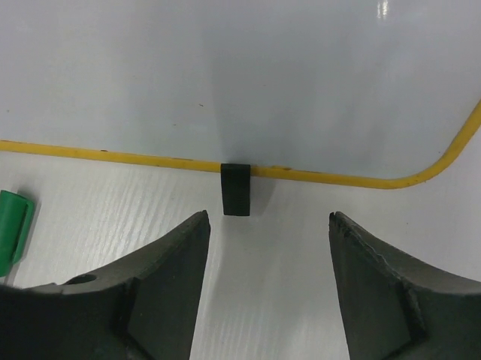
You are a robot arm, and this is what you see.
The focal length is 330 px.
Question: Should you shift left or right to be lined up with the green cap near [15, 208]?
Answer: Left for the green cap near [15, 208].

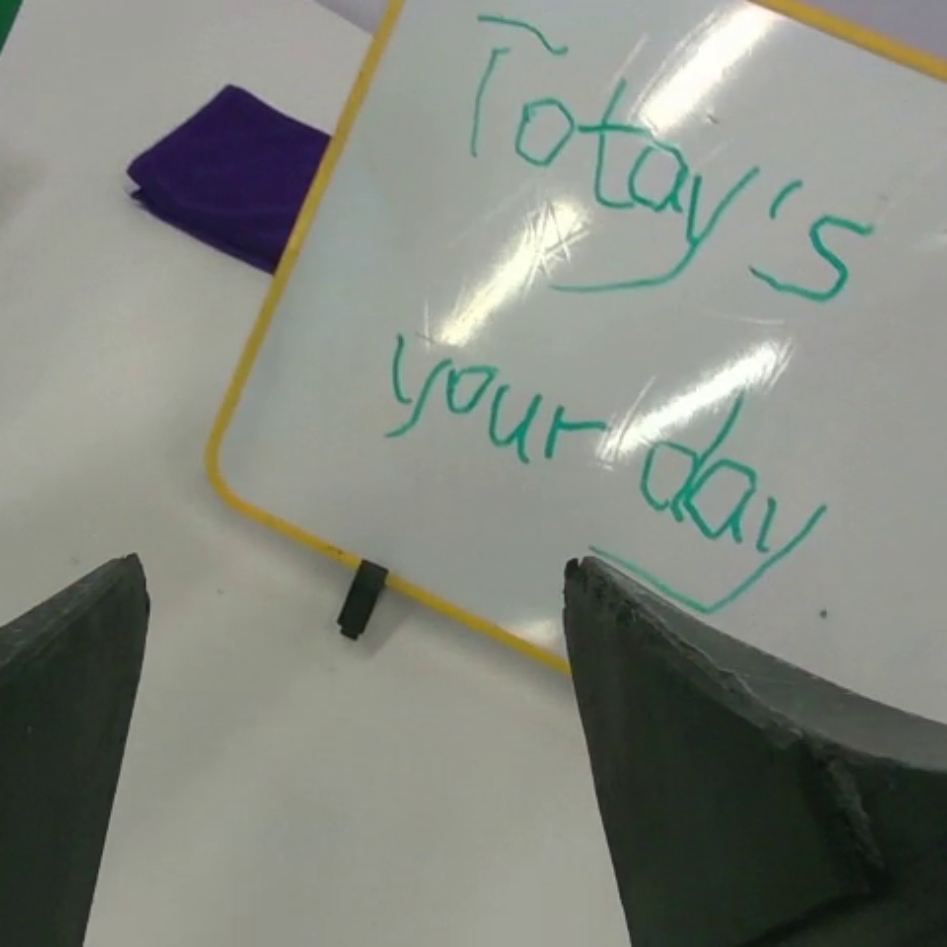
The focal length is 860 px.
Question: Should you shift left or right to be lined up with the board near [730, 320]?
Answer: Right for the board near [730, 320].

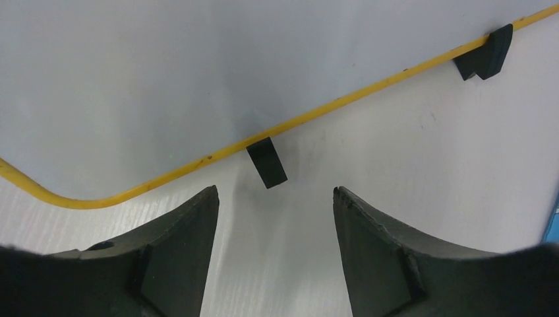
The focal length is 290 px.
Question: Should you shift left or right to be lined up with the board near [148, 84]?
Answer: Left for the board near [148, 84].

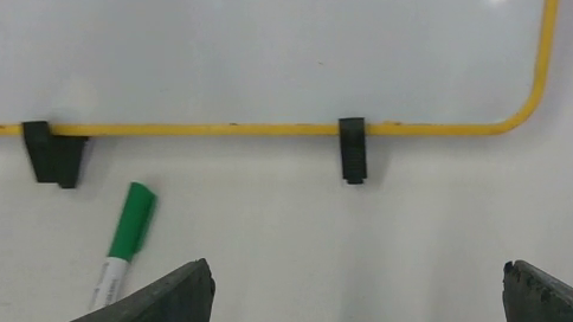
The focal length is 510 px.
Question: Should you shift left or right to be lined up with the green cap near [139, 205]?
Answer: Left for the green cap near [139, 205].

